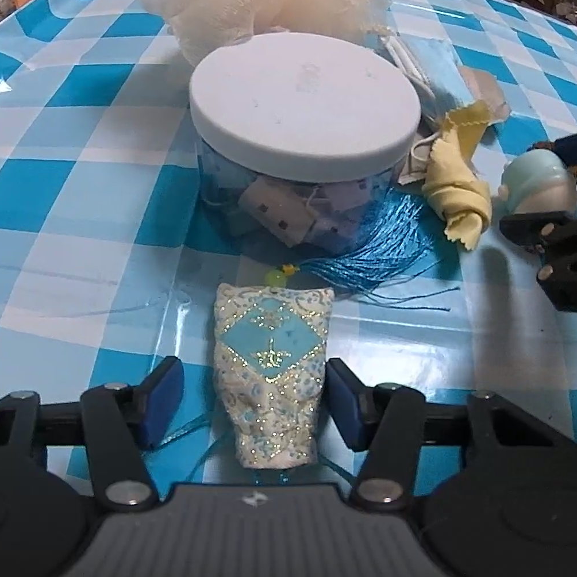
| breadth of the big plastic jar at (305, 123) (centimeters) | 8.3 |
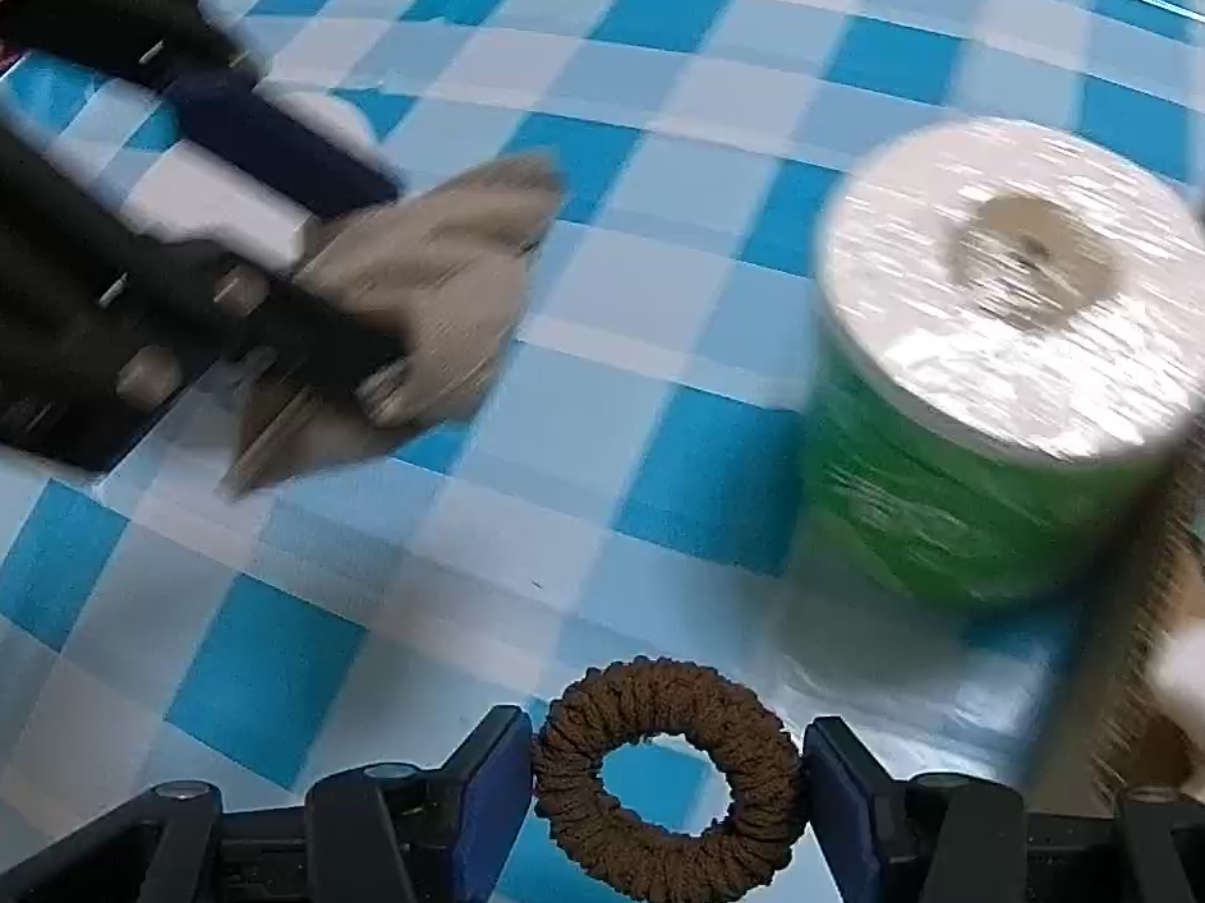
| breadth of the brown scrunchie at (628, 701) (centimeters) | 4.3 |
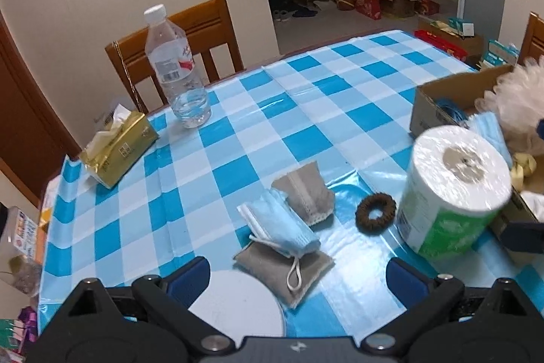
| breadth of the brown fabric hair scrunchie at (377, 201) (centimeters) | 4.3 |
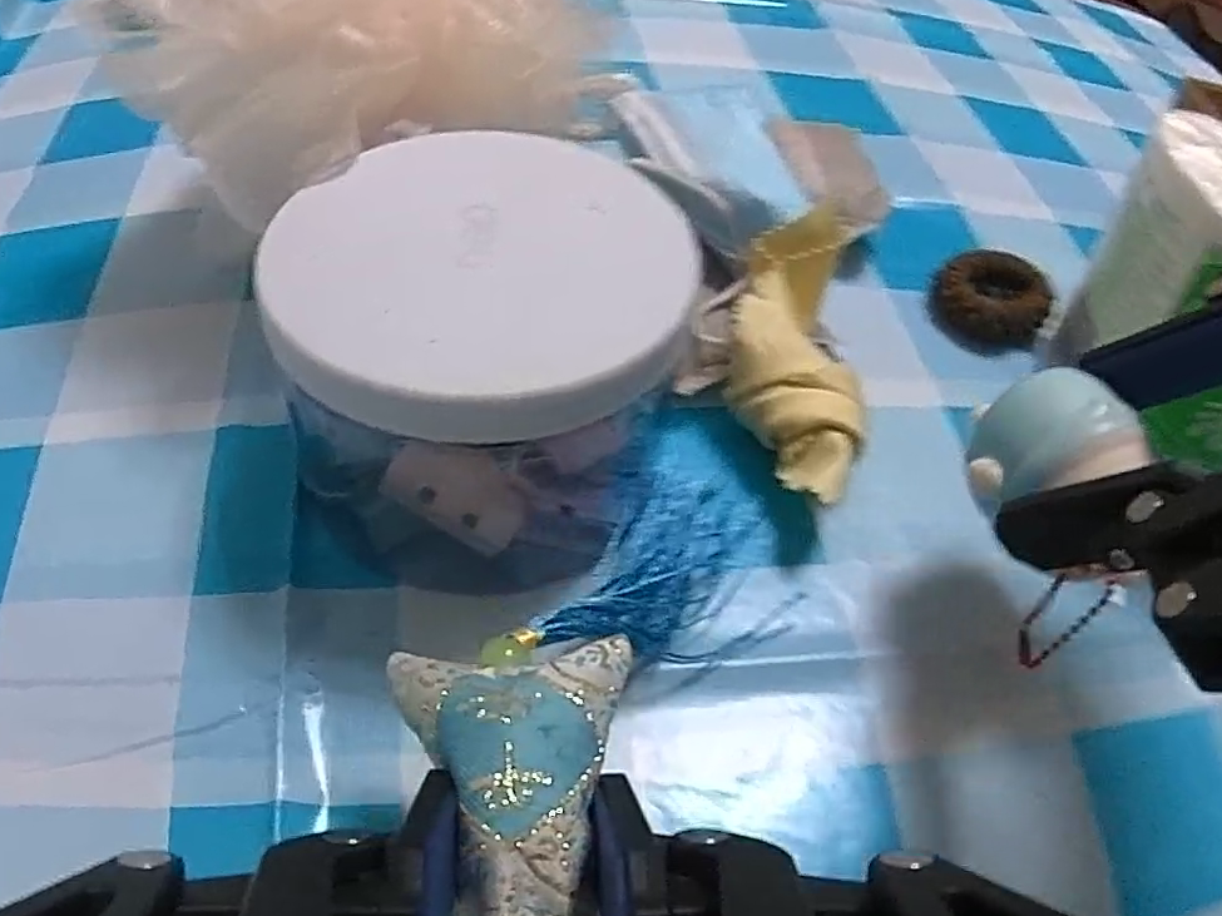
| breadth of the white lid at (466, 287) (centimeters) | 9.4 |
